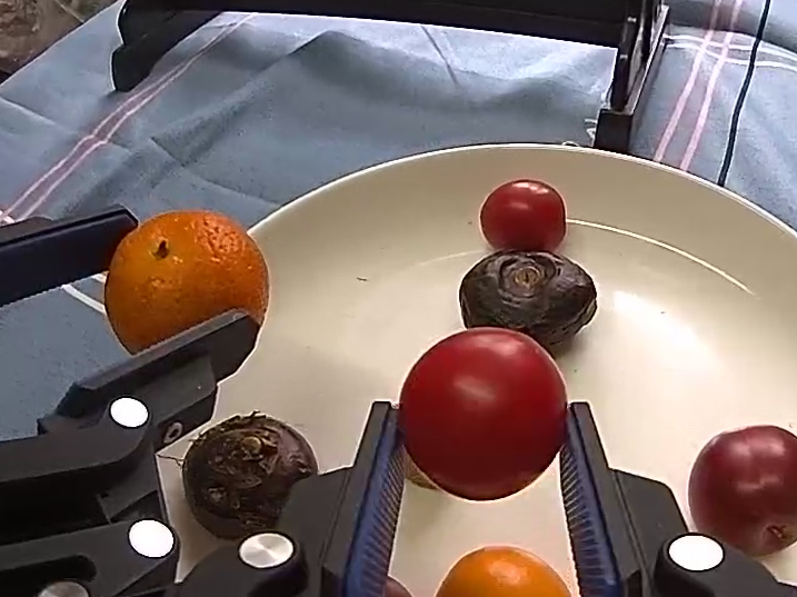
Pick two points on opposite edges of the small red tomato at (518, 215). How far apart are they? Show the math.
Real span ≈ 3.2 cm
Endpoints: (479, 215), (566, 215)
Span in pixels = 566 - 479 = 87 px
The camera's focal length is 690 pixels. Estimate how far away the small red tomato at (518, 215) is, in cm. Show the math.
Depth = focal length * real span / span in pixels = 690 * 3.2 / 87 = 25.4 cm
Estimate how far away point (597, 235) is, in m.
0.268
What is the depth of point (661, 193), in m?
0.264
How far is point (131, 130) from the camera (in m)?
0.372
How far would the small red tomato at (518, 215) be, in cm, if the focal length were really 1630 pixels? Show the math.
Depth = focal length * real span / span in pixels = 1630 * 3.2 / 87 = 60.0 cm
